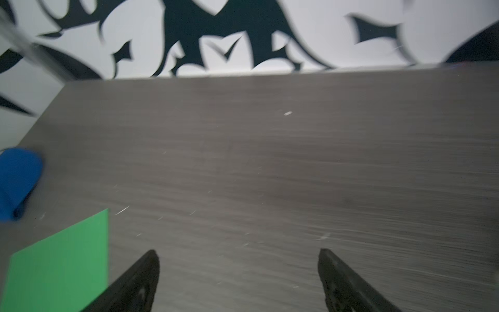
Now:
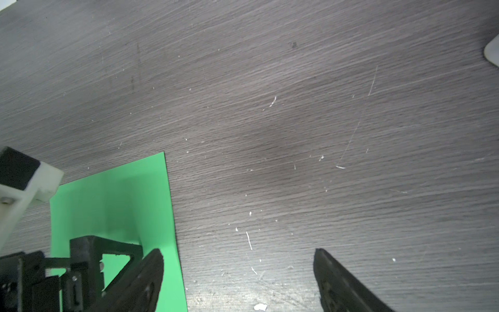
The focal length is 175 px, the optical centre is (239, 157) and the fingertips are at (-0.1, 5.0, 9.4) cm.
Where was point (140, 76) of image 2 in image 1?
[225, 168]
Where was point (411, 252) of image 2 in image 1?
out of view
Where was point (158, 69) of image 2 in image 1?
[241, 169]
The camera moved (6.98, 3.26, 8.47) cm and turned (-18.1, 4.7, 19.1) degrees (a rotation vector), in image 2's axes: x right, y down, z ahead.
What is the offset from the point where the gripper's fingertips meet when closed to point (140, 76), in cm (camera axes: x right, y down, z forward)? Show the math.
Same point in image 1: (225, 168)
Lens distortion: small
Corrected for the turn = (225, 168) rotated by (18.1, -4.7, -19.1) degrees = (205, 119)
Shift in x = 205 - 140 = 65 px
Pixels from centre = 205 - 239 = -34 px
Depth = (focal length * move right - pixels from centre * move ahead) / shift = (175 * 6.98 - (-34) * 8.47) / 65 = (1221.5 - (-287.98)) / 65 = 1509.48 / 65 = 23.2 cm
Right of the camera ≈ -13.1 cm
Down from the camera ≈ -10.0 cm
From the fingertips = (right, down, depth) - fingertips = (-13.1, -10.0, 23.2) - (-0.1, 5.0, 9.4) = (-13.0, -15.0, 13.8) cm
Would the fingertips close on that exact spot? no
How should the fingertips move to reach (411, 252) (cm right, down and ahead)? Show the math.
Same point in image 1: out of view, so can't triangulate
Estimated depth ≈ 14.3 cm
Right of the camera ≈ 14.1 cm
Down from the camera ≈ 7.3 cm
From the fingertips = (right, down, depth) - fingertips = (14.1, 7.3, 14.3) - (-0.1, 5.0, 9.4) = (14.2, 2.3, 4.9) cm
Would the fingertips close on that exact spot? no
